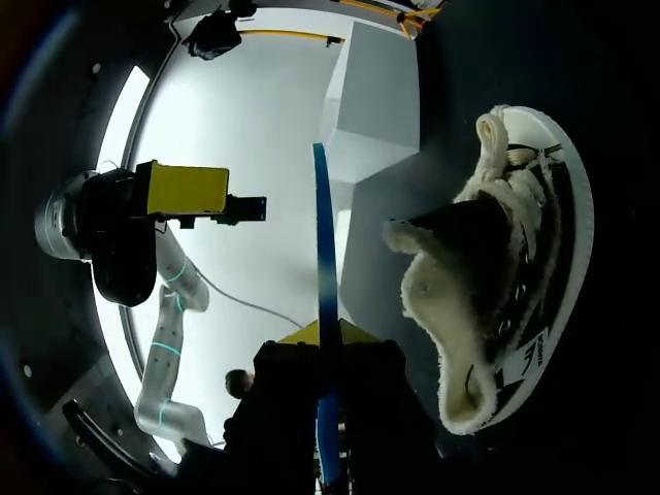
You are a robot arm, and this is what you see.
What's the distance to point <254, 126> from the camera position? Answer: 1.326 meters
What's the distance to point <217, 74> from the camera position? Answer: 1.211 meters
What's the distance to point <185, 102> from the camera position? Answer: 1.205 meters
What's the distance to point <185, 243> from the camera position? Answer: 1.351 meters
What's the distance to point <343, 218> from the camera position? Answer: 1.381 meters
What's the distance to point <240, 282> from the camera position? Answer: 1.438 meters
